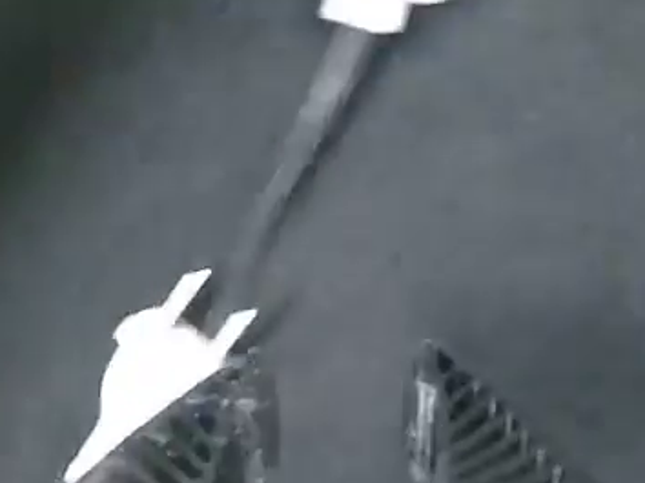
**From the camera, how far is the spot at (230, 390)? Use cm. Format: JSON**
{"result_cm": 11.9}

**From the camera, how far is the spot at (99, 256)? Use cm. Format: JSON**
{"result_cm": 18.0}

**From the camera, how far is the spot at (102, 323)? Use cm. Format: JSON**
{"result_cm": 18.3}

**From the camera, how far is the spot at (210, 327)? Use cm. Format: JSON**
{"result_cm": 18.3}

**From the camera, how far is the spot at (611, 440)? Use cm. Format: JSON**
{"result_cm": 18.8}

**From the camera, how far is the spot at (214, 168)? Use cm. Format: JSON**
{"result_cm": 17.5}

